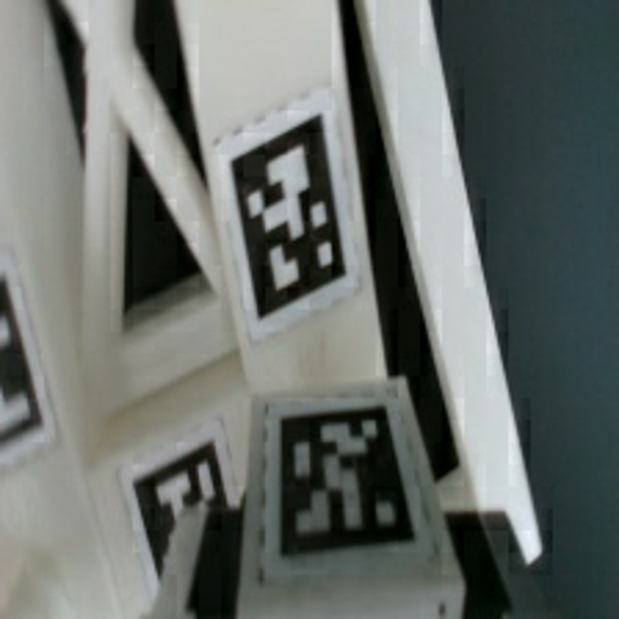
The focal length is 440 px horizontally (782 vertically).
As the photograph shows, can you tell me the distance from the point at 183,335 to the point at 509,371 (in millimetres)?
158

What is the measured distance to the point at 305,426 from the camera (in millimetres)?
74

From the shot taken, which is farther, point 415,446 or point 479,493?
point 479,493

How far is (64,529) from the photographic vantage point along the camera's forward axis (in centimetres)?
10.3

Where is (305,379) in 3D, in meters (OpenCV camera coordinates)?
(-0.002, 0.010, 0.099)

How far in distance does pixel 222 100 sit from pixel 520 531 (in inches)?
6.51

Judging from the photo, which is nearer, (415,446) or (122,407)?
(415,446)

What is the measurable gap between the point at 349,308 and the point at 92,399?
2.52 inches

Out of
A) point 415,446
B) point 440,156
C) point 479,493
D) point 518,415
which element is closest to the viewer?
point 415,446

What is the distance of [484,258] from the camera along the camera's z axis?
19.6 cm

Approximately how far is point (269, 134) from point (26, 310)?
58mm

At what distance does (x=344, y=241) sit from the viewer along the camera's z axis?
9.4 cm

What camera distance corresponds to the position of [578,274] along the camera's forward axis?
0.197 meters

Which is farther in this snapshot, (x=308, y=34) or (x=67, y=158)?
(x=67, y=158)

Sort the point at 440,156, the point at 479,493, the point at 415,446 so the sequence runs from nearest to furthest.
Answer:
the point at 415,446, the point at 440,156, the point at 479,493

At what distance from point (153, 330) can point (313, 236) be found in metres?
0.042

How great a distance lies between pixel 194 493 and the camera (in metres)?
0.103

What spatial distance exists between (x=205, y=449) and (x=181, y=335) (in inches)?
0.66

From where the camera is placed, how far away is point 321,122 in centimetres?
9.1

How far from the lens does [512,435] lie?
0.591 feet

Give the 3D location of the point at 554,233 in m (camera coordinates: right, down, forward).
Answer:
(0.106, -0.018, 0.194)

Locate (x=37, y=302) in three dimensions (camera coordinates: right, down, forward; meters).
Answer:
(-0.061, 0.000, 0.096)

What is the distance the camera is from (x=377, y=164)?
17.8cm
